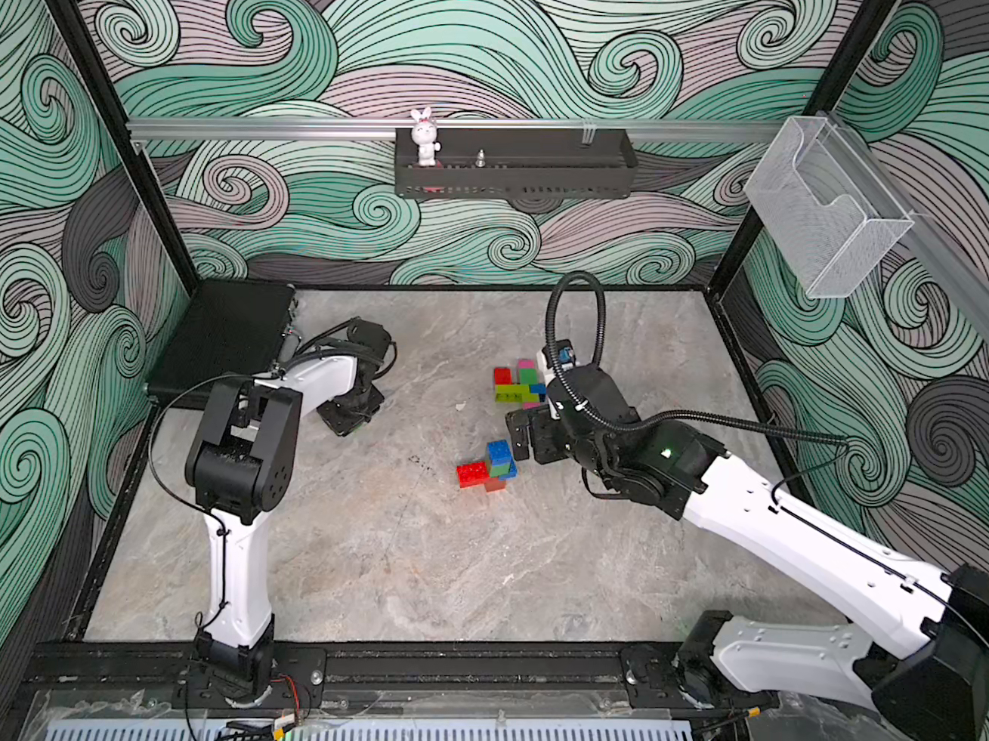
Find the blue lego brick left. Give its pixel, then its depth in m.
(499, 450), 0.850 m
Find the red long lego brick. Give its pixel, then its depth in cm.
(473, 473), 88.6 cm
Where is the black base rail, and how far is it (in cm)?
(584, 674), 76.4 cm
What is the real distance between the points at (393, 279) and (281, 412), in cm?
74.2
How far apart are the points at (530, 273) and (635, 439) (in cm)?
72.6
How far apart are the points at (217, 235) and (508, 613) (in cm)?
91.9
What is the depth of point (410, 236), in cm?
118.3
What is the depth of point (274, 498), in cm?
55.9
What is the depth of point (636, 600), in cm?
81.8
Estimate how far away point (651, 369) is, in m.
1.095
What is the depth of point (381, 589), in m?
0.826
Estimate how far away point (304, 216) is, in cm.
114.5
